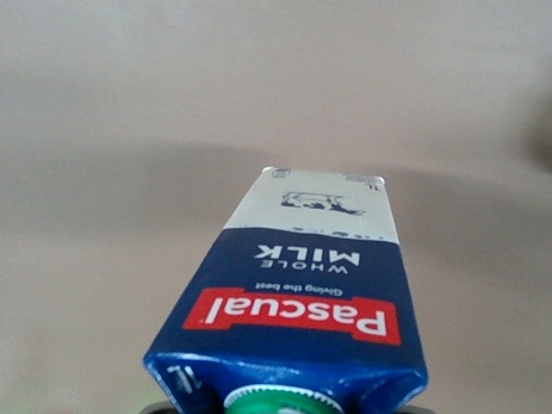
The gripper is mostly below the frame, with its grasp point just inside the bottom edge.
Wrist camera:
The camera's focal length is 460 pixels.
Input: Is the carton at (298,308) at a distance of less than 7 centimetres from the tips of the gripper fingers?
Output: Yes
